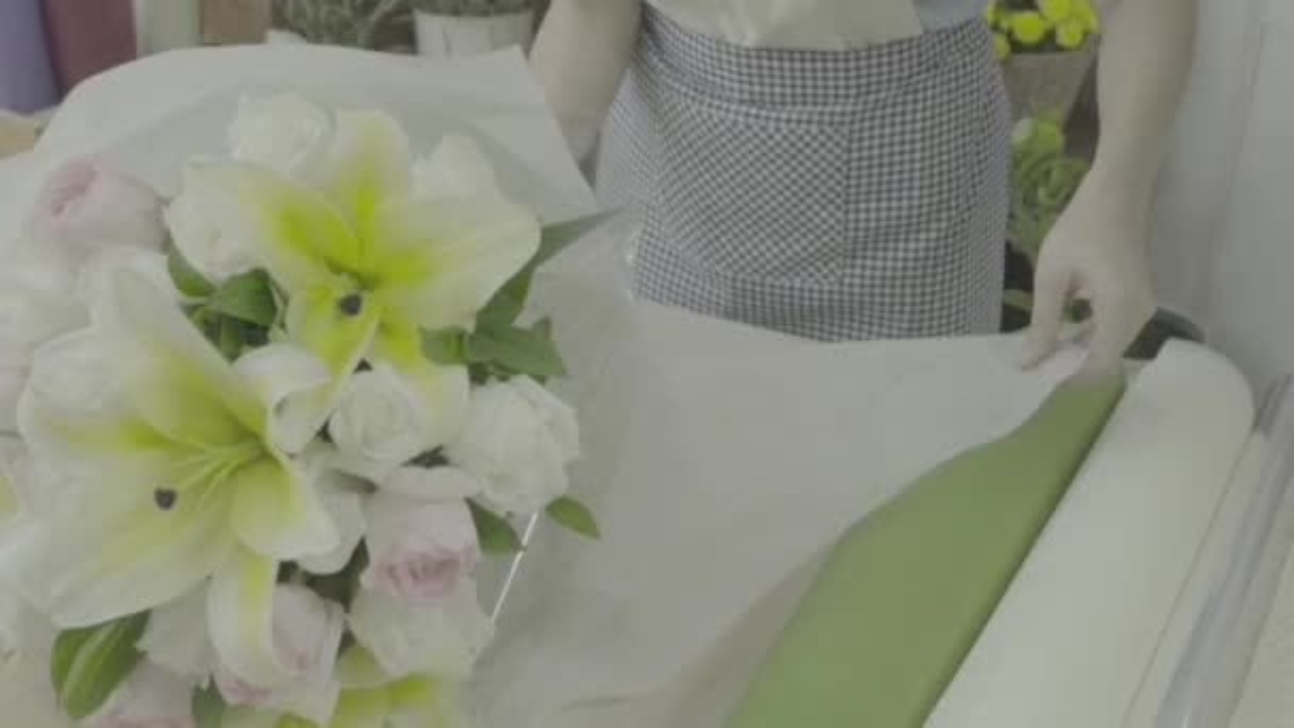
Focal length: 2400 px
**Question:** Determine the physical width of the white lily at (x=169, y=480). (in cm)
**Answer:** Around 21 centimetres across.

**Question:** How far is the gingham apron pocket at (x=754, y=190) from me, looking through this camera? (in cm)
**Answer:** 177 centimetres from the camera.

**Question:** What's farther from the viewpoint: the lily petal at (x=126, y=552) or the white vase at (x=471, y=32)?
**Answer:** The white vase lies farther out.

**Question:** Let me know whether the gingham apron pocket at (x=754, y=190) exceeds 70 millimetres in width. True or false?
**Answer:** true

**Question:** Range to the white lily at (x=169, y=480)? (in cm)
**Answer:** Maybe 121 centimetres.

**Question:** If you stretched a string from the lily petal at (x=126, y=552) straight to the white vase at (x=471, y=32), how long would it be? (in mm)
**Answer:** 1572 millimetres

